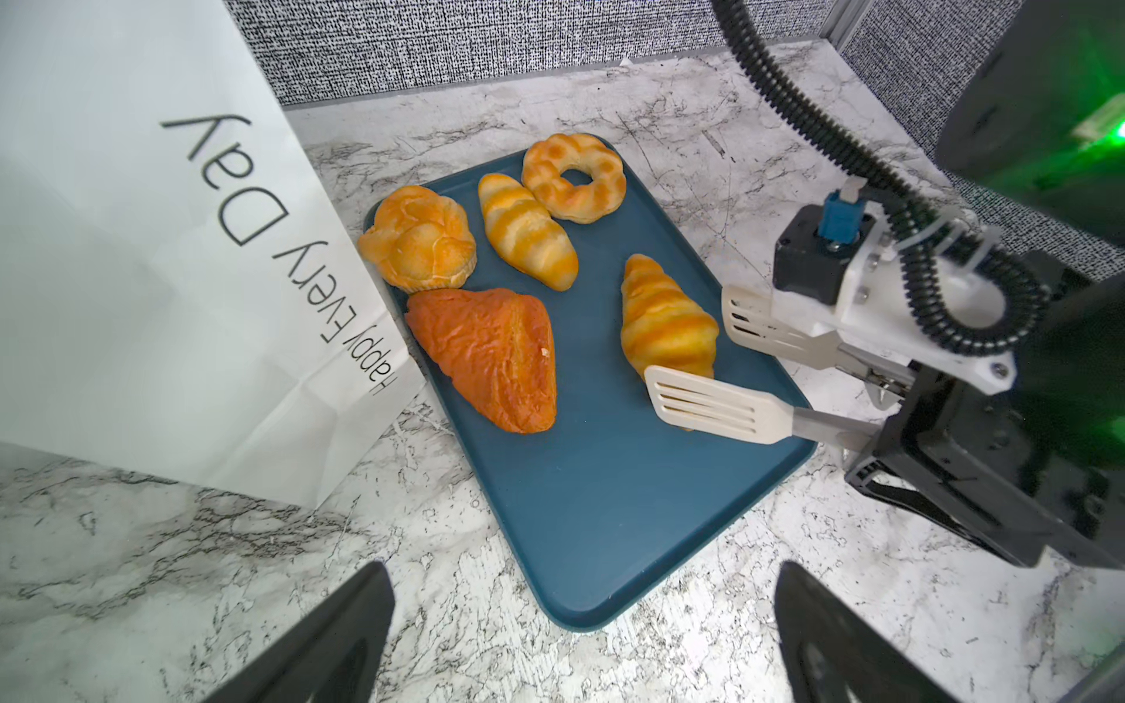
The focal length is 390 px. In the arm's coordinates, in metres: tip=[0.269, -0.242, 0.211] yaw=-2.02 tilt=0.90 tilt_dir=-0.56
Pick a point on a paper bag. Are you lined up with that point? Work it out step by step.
Paper bag: at (205, 357)
Going straight down, the gripper lands at: (535, 565)
Offset right in the image ≈ -0.133 m
Offset up in the image ≈ 0.070 m
Image right, in the arm's axes = (cos(yaw), sin(yaw)) = (cos(-2.02), sin(-2.02)) = (-0.434, -0.901)
Image up, in the arm's axes = (-sin(yaw), cos(yaw)) = (0.901, -0.434)
Move = offset right × image right + offset up × image up = -0.133 × (-0.434, -0.901) + 0.070 × (0.901, -0.434) = (0.121, 0.089) m
New position = tip + move = (0.269, -0.242) + (0.121, 0.089) = (0.390, -0.153) m
Length of the move = √(0.121² + 0.089²) = 0.150 m
Lined up (within 0.02 m)? 0.150 ≥ 0.02, so no
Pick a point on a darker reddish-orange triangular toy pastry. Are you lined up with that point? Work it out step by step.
Darker reddish-orange triangular toy pastry: at (482, 333)
Going straight down, the gripper lands at: (535, 565)
Offset right in the image ≈ -0.046 m
Offset up in the image ≈ 0.144 m
Image right, in the arm's axes = (cos(yaw), sin(yaw)) = (cos(-2.02), sin(-2.02)) = (-0.434, -0.901)
Image up, in the arm's axes = (-sin(yaw), cos(yaw)) = (0.901, -0.434)
Move = offset right × image right + offset up × image up = -0.046 × (-0.434, -0.901) + 0.144 × (0.901, -0.434) = (0.150, -0.021) m
New position = tip + move = (0.269, -0.242) + (0.150, -0.021) = (0.419, -0.263) m
Length of the move = √(0.150² + (-0.021)²) = 0.151 m
Lined up (within 0.02 m)? 0.151 ≥ 0.02, so no
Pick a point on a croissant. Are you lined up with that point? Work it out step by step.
Croissant: at (529, 240)
Going straight down, the gripper lands at: (535, 565)
Offset right in the image ≈ -0.016 m
Offset up in the image ≈ 0.234 m
Image right, in the arm's axes = (cos(yaw), sin(yaw)) = (cos(-2.02), sin(-2.02)) = (-0.434, -0.901)
Image up, in the arm's axes = (-sin(yaw), cos(yaw)) = (0.901, -0.434)
Move = offset right × image right + offset up × image up = -0.016 × (-0.434, -0.901) + 0.234 × (0.901, -0.434) = (0.218, -0.087) m
New position = tip + move = (0.269, -0.242) + (0.218, -0.087) = (0.487, -0.329) m
Length of the move = √(0.218² + (-0.087)²) = 0.235 m
Lined up (within 0.02 m)? 0.235 ≥ 0.02, so no
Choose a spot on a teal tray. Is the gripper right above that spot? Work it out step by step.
Teal tray: at (615, 491)
Going straight down, the gripper lands at: (535, 565)
Offset right in the image ≈ 0.059 m
Offset up in the image ≈ 0.047 m
Image right, in the arm's axes = (cos(yaw), sin(yaw)) = (cos(-2.02), sin(-2.02)) = (-0.434, -0.901)
Image up, in the arm's axes = (-sin(yaw), cos(yaw)) = (0.901, -0.434)
Move = offset right × image right + offset up × image up = 0.059 × (-0.434, -0.901) + 0.047 × (0.901, -0.434) = (0.017, -0.074) m
New position = tip + move = (0.269, -0.242) + (0.017, -0.074) = (0.286, -0.316) m
Length of the move = √(0.017² + (-0.074)²) = 0.076 m
Lined up (within 0.02 m)? 0.076 ≥ 0.02, so no
